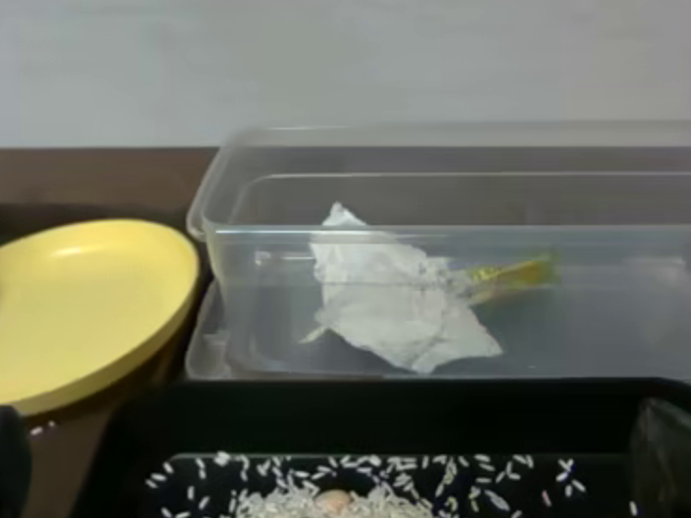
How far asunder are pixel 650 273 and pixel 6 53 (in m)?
0.592

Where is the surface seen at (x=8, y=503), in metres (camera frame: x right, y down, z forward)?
(-0.052, 0.038, 0.092)

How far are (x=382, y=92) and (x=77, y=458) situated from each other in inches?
16.30

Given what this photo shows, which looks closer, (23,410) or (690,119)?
(23,410)

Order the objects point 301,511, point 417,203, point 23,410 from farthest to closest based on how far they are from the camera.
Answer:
point 417,203
point 23,410
point 301,511

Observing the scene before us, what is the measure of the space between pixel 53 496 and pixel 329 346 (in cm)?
15.0

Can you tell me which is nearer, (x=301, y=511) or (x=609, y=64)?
(x=301, y=511)

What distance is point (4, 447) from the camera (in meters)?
0.091

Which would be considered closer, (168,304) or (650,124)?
(168,304)

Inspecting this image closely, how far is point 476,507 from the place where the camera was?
26.7 cm

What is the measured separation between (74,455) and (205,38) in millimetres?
401

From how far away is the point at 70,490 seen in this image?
274 mm

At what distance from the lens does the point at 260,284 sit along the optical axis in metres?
0.308

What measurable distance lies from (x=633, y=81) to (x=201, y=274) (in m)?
0.424

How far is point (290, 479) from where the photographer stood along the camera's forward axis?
28.0 centimetres

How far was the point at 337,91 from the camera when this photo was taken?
57.4 cm

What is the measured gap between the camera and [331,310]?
32.0 centimetres

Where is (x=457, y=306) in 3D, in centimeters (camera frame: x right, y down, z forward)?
(5.8, 2.5, 32.3)

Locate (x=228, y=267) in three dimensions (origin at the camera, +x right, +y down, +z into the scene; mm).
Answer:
(-59, 4, 301)

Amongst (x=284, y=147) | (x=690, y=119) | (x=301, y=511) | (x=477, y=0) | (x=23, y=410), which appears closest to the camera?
(x=301, y=511)

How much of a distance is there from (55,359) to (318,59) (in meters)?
0.354

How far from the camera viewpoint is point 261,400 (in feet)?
0.940

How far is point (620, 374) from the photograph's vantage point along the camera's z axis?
13.15 inches
